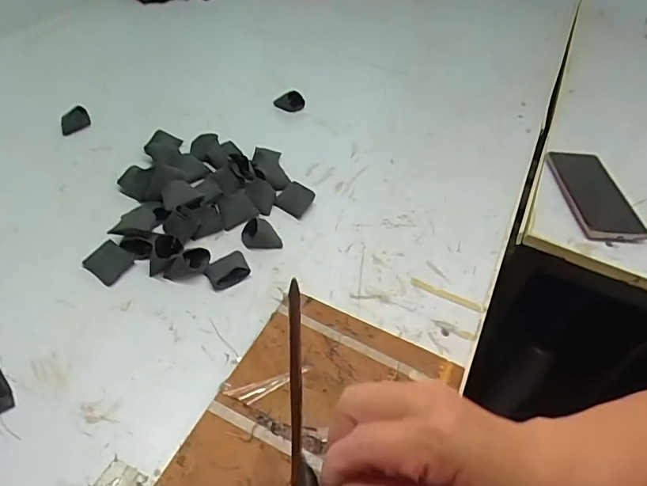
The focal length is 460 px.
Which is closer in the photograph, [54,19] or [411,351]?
[411,351]

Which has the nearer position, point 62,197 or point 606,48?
point 62,197

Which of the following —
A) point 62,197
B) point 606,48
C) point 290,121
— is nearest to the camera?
point 62,197

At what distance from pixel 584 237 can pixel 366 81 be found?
498mm

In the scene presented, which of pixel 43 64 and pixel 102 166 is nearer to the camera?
pixel 102 166

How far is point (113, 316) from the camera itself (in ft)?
1.423

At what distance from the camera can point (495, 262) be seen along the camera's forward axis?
51.8 centimetres

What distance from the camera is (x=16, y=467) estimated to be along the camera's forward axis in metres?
0.340

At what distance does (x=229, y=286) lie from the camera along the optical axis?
46.5 centimetres

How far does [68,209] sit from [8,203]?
6.4cm

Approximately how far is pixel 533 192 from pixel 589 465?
44.4 centimetres

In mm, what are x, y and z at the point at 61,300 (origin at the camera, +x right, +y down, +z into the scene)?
(-249, 54, 442)

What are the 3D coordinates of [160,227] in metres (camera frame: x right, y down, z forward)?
(-0.181, -0.017, 0.515)

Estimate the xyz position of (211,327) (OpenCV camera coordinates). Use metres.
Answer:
(-0.104, 0.078, 0.432)

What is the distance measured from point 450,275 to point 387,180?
15.5 centimetres

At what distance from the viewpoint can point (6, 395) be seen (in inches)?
14.73

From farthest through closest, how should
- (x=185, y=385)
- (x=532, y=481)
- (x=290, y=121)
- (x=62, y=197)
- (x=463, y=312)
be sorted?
(x=290, y=121)
(x=62, y=197)
(x=463, y=312)
(x=185, y=385)
(x=532, y=481)

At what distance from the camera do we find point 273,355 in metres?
0.410

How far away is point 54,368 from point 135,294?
0.093 metres

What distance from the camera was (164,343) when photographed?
419mm

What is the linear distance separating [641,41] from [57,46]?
1.155 meters

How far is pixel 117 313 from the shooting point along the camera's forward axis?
17.21 inches

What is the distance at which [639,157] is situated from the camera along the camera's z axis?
124.5cm
